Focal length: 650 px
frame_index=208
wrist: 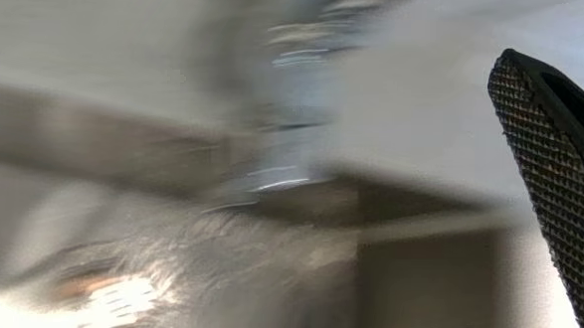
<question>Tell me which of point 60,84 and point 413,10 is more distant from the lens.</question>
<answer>point 413,10</answer>
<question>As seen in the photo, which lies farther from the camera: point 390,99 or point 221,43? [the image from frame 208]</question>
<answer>point 390,99</answer>
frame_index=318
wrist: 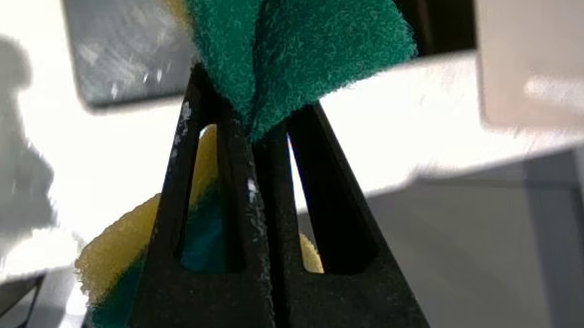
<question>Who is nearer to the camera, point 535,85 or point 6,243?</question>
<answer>point 6,243</answer>
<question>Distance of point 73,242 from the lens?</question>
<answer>about 45 centimeters</answer>
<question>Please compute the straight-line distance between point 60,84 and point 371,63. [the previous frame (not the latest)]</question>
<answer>about 24 centimeters</answer>
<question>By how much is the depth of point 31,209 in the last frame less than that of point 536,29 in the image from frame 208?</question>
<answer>8 centimeters</answer>
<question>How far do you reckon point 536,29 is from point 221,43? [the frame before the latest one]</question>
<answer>about 25 centimeters</answer>
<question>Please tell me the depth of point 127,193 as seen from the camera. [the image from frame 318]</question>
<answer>about 47 centimeters</answer>
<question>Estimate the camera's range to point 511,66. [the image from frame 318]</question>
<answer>about 63 centimeters</answer>
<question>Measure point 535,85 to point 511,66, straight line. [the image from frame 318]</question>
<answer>about 3 centimeters</answer>
